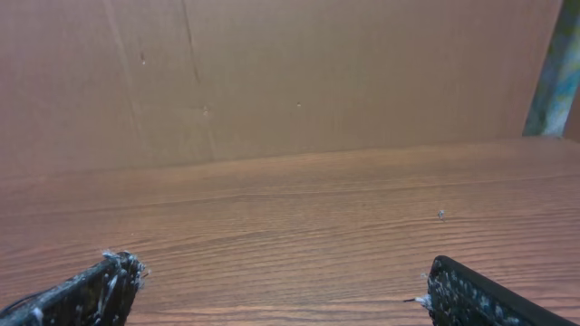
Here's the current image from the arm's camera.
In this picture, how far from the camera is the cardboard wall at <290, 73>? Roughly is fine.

about 57cm

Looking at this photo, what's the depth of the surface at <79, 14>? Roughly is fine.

about 52cm

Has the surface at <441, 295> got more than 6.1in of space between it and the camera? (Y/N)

N

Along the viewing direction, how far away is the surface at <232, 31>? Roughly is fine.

about 54cm

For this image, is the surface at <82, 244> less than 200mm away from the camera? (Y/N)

N

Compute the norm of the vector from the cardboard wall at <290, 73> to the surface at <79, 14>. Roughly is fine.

about 40cm

